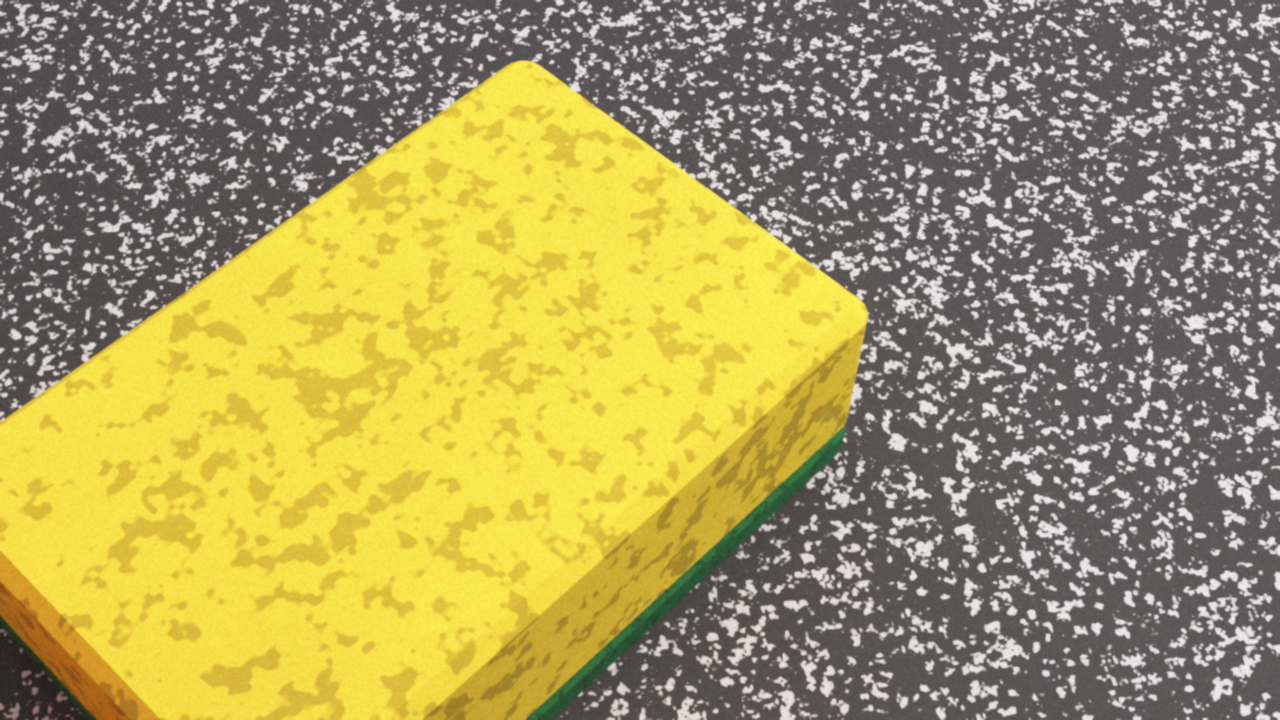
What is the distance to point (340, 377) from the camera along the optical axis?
222 millimetres

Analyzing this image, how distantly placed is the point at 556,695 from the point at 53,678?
0.06 m

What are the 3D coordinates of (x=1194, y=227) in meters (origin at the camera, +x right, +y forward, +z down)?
(0.086, 0.281, -0.020)

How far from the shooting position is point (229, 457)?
0.706 ft

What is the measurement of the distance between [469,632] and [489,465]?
22 millimetres

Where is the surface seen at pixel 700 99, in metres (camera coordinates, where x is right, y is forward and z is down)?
(0.010, 0.295, -0.042)

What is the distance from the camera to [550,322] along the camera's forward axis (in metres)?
0.23

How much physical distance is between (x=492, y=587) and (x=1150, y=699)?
0.09 metres

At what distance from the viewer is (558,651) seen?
0.714 feet

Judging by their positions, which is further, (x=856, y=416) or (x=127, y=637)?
(x=856, y=416)

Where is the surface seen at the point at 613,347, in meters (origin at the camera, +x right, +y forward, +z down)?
(-0.003, 0.225, -0.002)

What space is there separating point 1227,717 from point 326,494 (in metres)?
0.12

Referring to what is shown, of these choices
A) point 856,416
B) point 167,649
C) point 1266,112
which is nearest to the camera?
point 167,649

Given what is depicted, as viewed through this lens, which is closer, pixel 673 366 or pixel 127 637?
pixel 127 637

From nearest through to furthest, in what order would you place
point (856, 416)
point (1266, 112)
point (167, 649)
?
point (167, 649), point (856, 416), point (1266, 112)

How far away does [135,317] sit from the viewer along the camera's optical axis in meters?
0.27

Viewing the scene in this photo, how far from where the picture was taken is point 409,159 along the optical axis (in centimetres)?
24.3

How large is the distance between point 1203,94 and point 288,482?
0.17 meters

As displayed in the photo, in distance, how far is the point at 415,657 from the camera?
200 millimetres

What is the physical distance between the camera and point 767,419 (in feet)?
0.74

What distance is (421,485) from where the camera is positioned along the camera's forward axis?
0.700 ft

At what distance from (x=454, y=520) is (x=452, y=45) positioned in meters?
0.12
